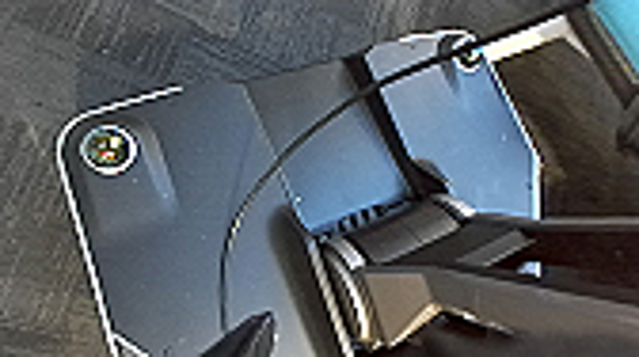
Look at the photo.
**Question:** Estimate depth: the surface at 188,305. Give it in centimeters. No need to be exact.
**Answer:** 37cm

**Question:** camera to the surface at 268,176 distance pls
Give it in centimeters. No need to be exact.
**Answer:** 41cm

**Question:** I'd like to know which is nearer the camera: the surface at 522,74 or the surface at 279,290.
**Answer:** the surface at 279,290

